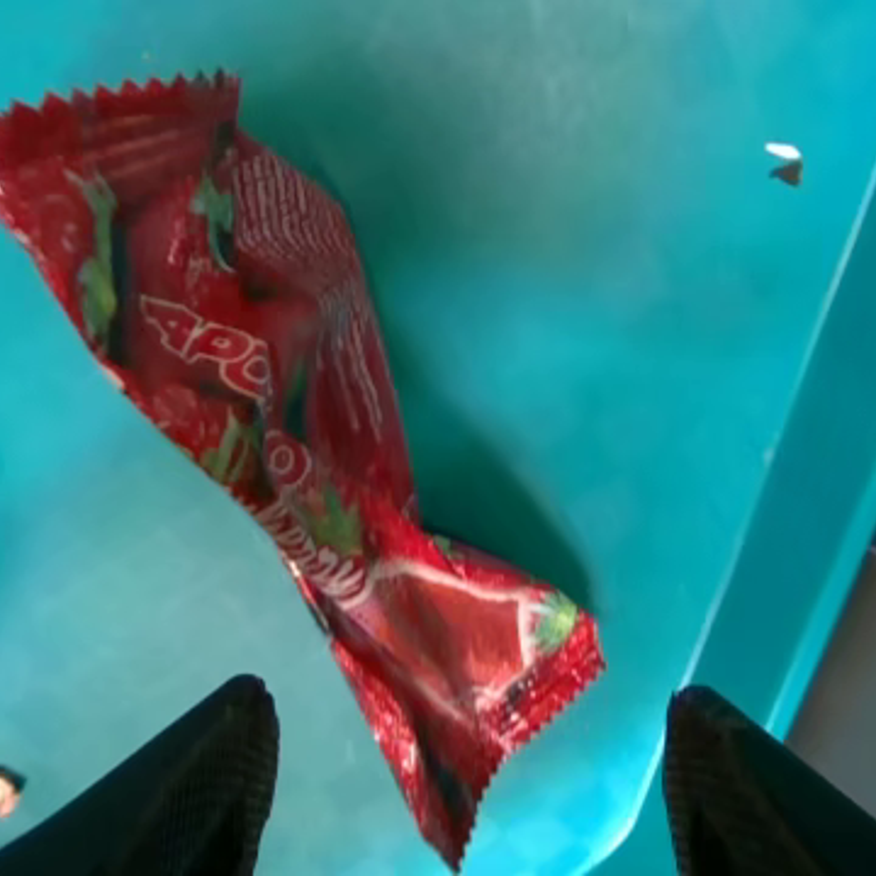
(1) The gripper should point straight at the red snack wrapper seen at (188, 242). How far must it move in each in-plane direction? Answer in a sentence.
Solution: To aim the arm at the red snack wrapper, jog it 3.1 centimeters to the left and 5.3 centimeters up.
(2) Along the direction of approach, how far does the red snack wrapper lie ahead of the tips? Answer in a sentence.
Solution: Along the gripper's pointing direction, the red snack wrapper lies ahead of the fingertips by 1.9 centimeters.
